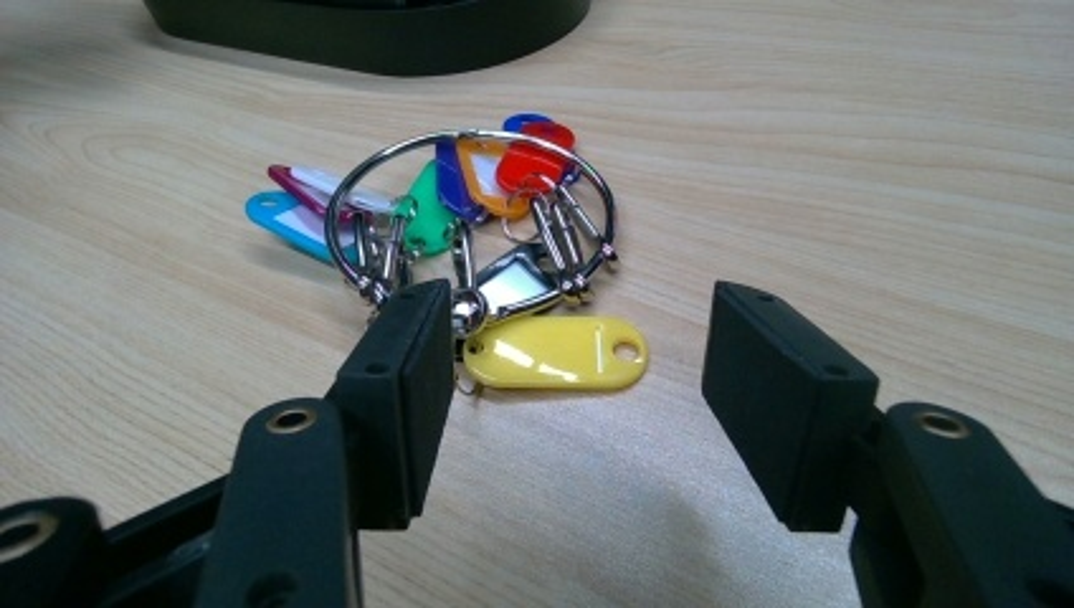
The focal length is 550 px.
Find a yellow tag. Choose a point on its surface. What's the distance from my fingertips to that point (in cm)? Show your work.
Where the fingertips would meet: at (579, 335), depth: about 11.2 cm
Yellow tag: at (578, 353), depth: about 14.2 cm
Forward = object depth - fingertip depth = 14.2 - 11.2 = 3.0 cm
Right of the fingertips: about 0.2 cm
Down from the fingertips: about 0.6 cm
Distance = sqrt(forward^2 + right^2 + down^2) = sqrt(3.0^2 + 0.2^2 + 0.6^2) = 3.1 cm
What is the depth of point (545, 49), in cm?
26.6
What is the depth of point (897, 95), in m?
0.21
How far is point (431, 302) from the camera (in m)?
0.09
